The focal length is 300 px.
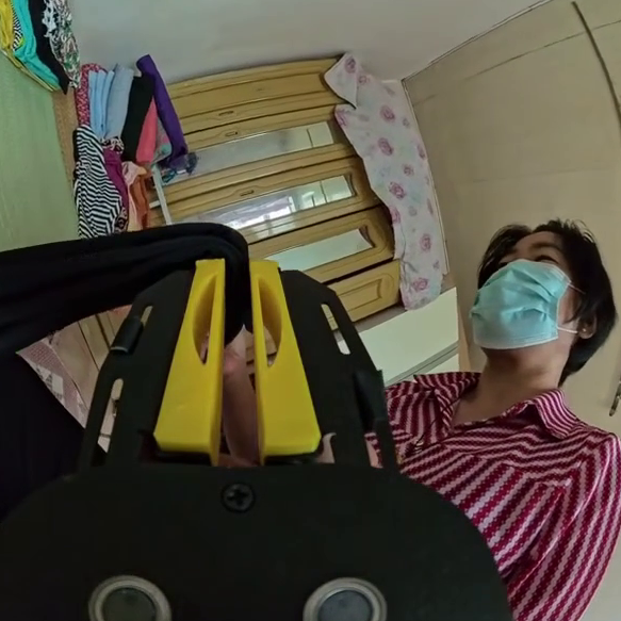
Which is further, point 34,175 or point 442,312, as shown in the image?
point 442,312

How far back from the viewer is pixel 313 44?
5.450ft

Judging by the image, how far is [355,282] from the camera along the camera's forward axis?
2.368m

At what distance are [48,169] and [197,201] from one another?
1.252 metres

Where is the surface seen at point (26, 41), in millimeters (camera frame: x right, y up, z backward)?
(-681, 686, -307)

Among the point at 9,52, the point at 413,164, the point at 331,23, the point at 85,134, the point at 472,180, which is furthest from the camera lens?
the point at 472,180

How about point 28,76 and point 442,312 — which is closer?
point 28,76

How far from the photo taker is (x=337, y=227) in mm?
2281

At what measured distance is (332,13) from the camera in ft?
4.319

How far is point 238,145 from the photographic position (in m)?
1.840

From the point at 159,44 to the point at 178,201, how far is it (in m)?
1.022

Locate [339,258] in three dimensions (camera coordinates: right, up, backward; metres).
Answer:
(0.225, 0.393, -2.281)

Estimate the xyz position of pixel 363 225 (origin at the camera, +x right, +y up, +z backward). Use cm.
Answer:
(44.4, 67.0, -235.7)

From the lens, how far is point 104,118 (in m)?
0.973

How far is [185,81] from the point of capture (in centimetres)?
155.8

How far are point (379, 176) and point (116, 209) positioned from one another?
1.885 metres

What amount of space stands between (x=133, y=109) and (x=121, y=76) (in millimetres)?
192

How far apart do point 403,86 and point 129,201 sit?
3.404m

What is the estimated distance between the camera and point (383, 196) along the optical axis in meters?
2.176

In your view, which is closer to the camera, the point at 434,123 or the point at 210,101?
the point at 210,101

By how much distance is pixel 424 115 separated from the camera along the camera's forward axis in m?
2.939

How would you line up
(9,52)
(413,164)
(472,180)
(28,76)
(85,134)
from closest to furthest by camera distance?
(9,52)
(28,76)
(85,134)
(413,164)
(472,180)

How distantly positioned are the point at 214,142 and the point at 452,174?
2611mm
